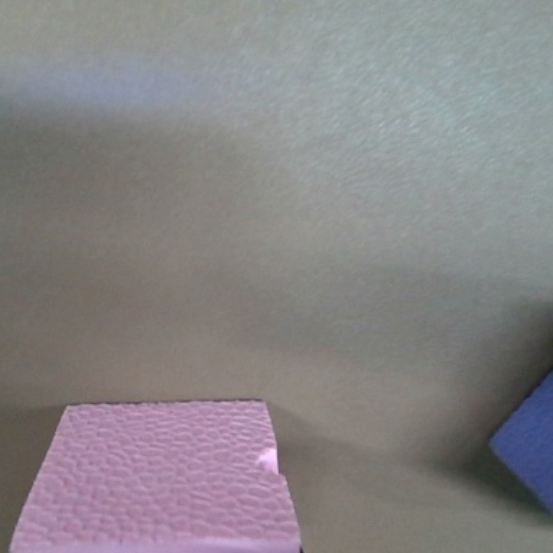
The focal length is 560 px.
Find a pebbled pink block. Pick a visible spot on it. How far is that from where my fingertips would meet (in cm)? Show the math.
Where the fingertips would meet: pixel (168, 540), depth ~ 16.4 cm
Pebbled pink block: pixel (155, 547), depth ~ 11.4 cm
Forward = object depth - fingertip depth = 11.4 - 16.4 = -5.0 cm
Right of the fingertips ~ 0.1 cm
Down from the fingertips ~ -1.7 cm
Total distance = sqrt(forward**2 + right**2 + down**2) = sqrt((-5.0)**2 + 0.1**2 + (-1.7)**2) = 5.3 cm
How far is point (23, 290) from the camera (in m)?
0.151
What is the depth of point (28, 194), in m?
0.142
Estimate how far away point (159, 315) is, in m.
0.155
